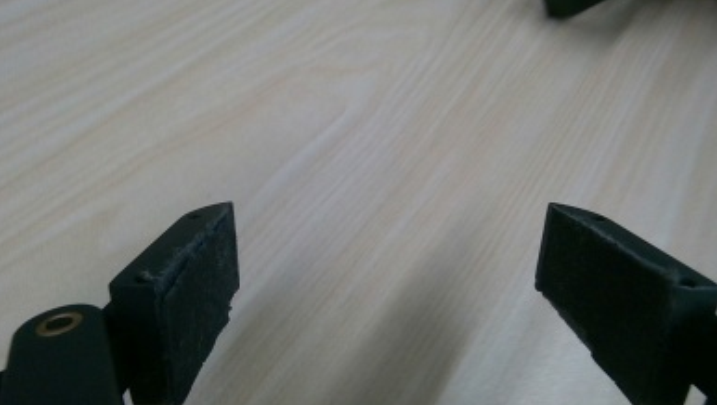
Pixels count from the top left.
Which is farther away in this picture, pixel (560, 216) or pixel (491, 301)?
pixel (491, 301)
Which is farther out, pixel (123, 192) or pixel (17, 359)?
pixel (123, 192)
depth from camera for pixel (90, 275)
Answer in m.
0.115 m
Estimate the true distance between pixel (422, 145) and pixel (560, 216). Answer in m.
0.072 m
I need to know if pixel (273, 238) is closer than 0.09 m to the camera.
nope
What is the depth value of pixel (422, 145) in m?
0.154 m
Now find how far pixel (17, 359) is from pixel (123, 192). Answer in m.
0.085 m
